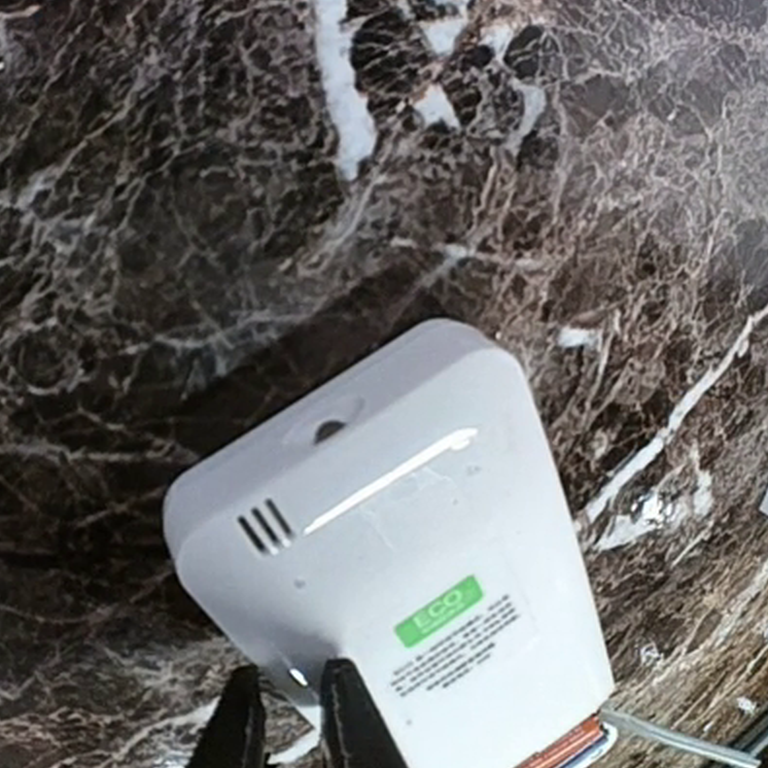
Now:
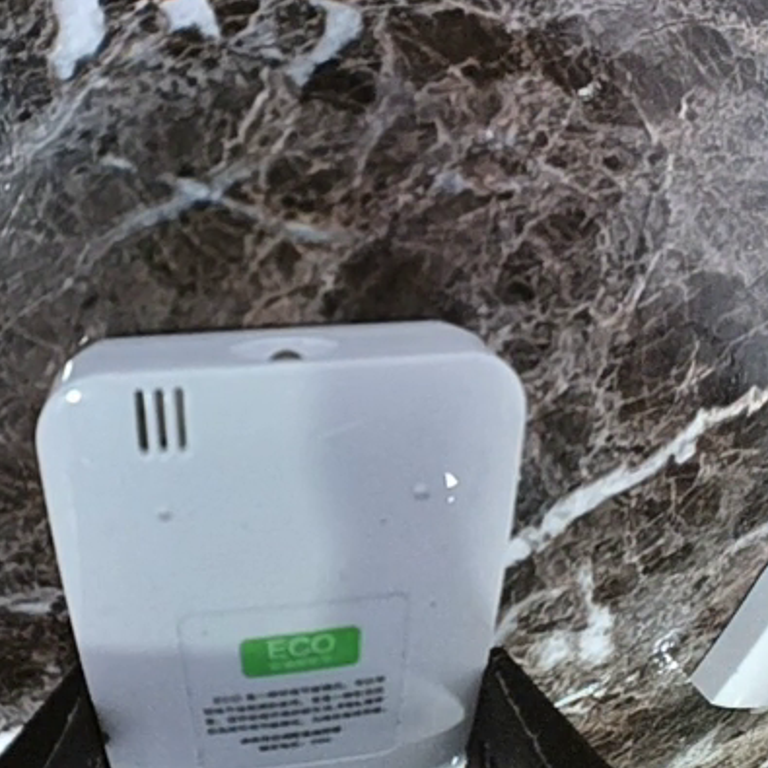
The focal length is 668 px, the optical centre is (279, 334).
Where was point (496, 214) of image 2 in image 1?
[632, 220]
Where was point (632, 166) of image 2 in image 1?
[700, 161]
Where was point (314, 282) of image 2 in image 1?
[535, 299]
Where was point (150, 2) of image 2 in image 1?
[407, 105]
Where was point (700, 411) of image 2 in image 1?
[749, 316]
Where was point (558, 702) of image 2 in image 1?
[684, 551]
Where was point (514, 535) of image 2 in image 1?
[652, 437]
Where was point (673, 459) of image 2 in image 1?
[737, 355]
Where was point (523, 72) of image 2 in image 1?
[638, 113]
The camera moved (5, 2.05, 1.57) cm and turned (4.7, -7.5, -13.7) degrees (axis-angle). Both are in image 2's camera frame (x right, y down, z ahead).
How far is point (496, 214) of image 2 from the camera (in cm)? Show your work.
In image 1: (632, 220)
Lens distortion: too large to triangulate
Estimated depth: about 8.2 cm
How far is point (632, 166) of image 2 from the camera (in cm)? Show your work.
In image 1: (700, 161)
Lens distortion: too large to triangulate
Estimated depth: about 8.2 cm
